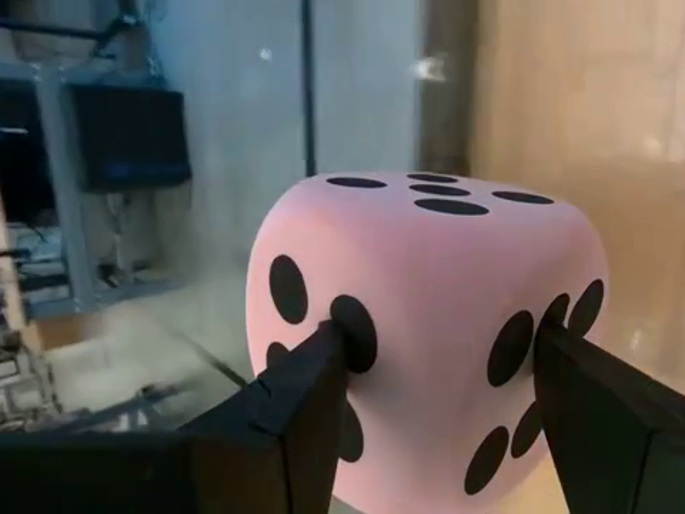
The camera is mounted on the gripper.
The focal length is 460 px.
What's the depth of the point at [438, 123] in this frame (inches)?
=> Around 9.2in
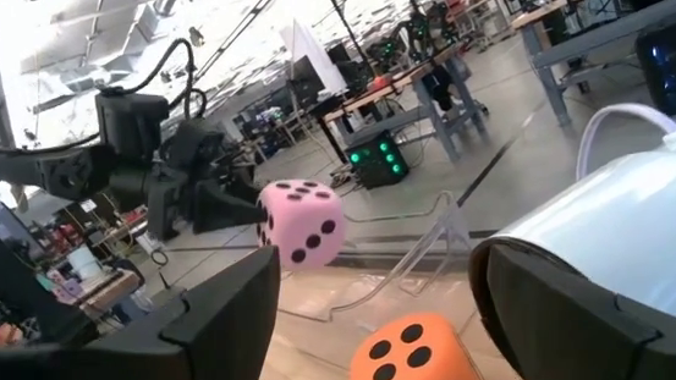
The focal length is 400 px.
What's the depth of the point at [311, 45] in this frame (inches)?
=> Around 164.0in
